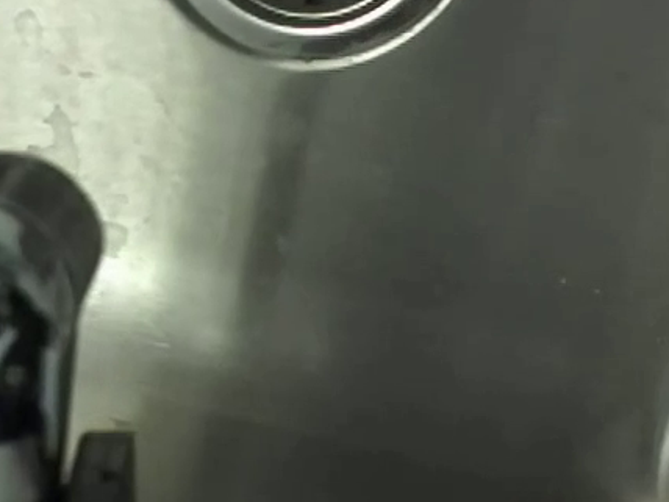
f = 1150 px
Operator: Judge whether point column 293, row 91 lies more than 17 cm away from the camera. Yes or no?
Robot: yes
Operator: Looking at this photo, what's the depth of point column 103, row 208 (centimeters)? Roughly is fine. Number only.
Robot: 43
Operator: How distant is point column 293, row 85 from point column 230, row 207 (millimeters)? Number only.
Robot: 50
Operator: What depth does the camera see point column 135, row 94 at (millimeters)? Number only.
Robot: 418
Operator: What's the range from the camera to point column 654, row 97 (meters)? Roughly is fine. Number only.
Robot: 0.40
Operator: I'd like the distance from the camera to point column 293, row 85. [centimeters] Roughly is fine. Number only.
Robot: 42
